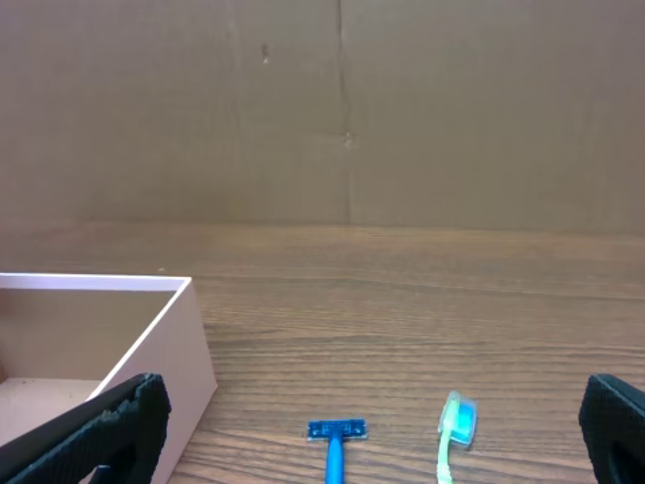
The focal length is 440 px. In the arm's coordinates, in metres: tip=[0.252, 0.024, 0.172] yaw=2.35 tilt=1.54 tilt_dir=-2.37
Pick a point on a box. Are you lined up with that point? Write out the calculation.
Box: at (54, 335)
Spot straight below the gripper: below the picture
Offset right in the picture: about -0.253 m
Offset up in the picture: about 0.205 m
Picture right, in the arm's axes = (cos(yaw), sin(yaw)) = (cos(2.35), sin(2.35)) = (-0.703, 0.711)
Picture up, in the arm's axes = (-sin(yaw), cos(yaw)) = (-0.711, -0.703)
Move = offset right * picture right + offset up * picture up = -0.253 * (-0.703, 0.711) + 0.205 * (-0.711, -0.703) = (0.032, -0.324) m
Target = tip + move = (0.252, 0.024) + (0.032, -0.324) = (0.284, -0.300) m
Length of the move = sqrt(0.032^2 + (-0.324)^2) = 0.326 m
Lined up (within 0.02 m)? 0.326 >= 0.02, so no
